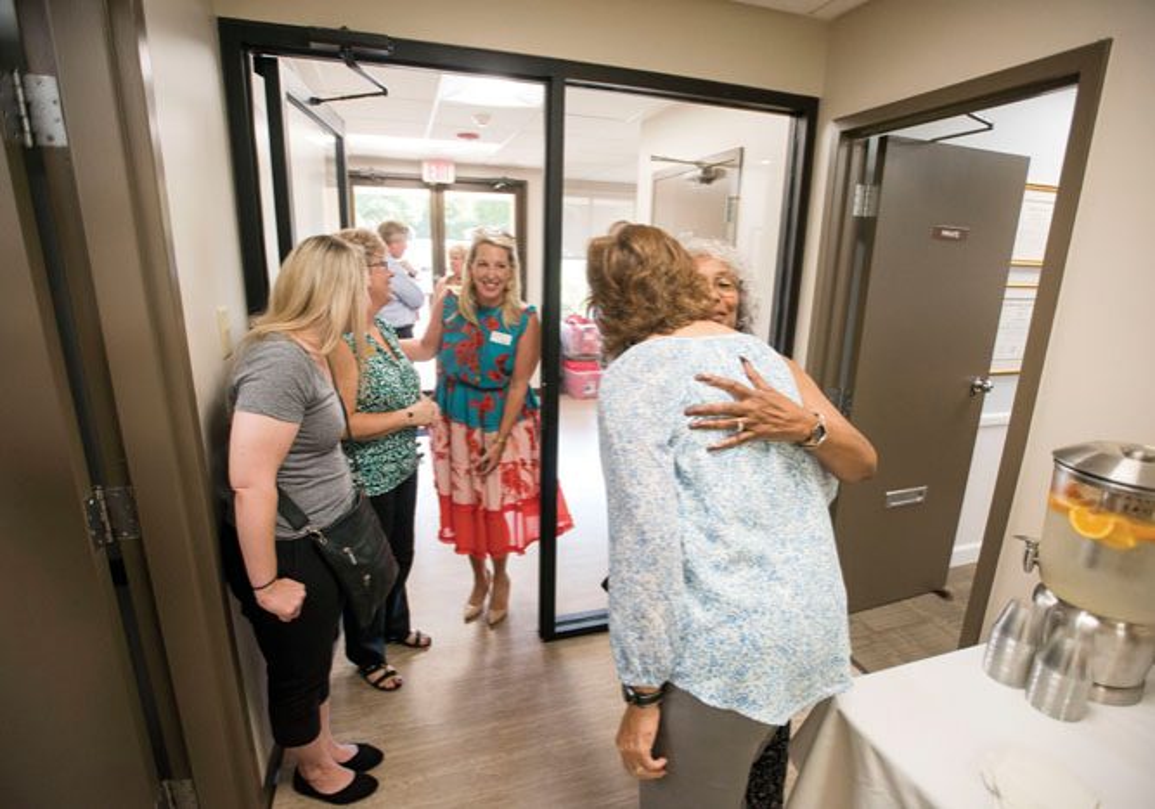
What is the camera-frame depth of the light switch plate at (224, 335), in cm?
151.8
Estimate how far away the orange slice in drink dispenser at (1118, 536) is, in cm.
98.3
